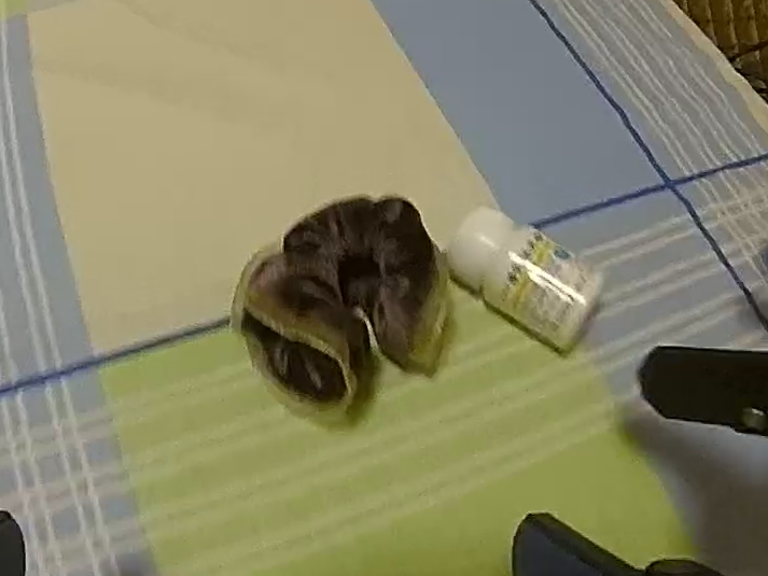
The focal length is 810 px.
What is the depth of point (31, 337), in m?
0.24
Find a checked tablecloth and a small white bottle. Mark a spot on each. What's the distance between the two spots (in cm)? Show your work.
Checked tablecloth: at (179, 71), depth ≈ 30.1 cm
Small white bottle: at (525, 279), depth ≈ 23.1 cm
Gap in the image plane ≈ 14.0 cm
Depth gap = 30.1 - 23.1 = 7.0 cm
Total distance = √(gap in the image plane² + depth gap²) = √(14.0² + 7.0²) = 15.7 cm
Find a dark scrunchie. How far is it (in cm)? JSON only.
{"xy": [344, 307], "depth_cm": 21.2}
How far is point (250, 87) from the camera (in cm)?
29.7
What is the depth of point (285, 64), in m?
0.30
